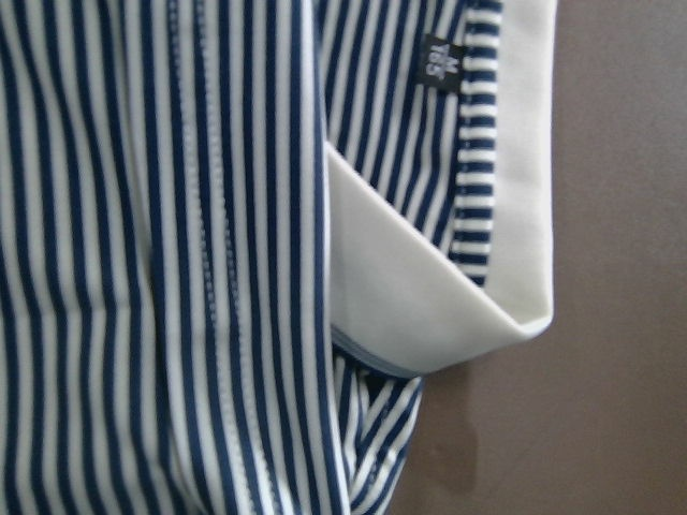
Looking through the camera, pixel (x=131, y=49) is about 11.5cm away.
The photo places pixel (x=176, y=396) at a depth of 12.5cm.
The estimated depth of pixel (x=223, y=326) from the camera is 12.7cm.
